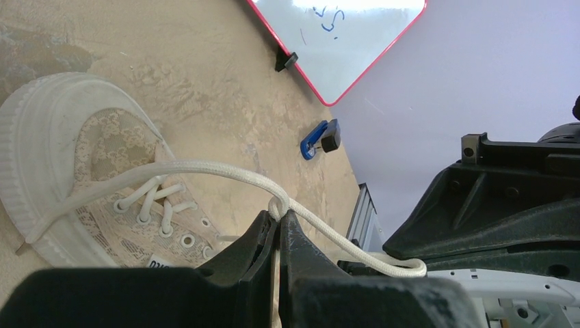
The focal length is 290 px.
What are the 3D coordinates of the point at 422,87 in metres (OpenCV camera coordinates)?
(0.281, -0.174, 0.643)

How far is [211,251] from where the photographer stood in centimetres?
20.3

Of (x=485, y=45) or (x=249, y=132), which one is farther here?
(x=485, y=45)

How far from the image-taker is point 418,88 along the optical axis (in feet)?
2.12

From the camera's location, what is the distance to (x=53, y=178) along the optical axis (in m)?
0.16

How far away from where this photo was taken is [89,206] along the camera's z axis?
16.9 centimetres

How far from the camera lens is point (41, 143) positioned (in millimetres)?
156

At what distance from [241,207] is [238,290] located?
0.32 m

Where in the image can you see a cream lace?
[206,167]

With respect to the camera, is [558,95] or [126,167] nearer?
[126,167]

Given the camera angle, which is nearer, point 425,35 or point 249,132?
point 249,132

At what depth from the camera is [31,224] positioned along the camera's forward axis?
16.7cm

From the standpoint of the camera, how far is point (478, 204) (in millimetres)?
165

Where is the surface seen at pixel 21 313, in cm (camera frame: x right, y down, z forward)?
(-2.8, 1.5, 3.0)

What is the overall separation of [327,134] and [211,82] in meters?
0.24

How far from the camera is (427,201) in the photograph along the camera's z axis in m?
0.17

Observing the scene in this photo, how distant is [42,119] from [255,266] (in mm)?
158

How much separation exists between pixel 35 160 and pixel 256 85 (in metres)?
0.32
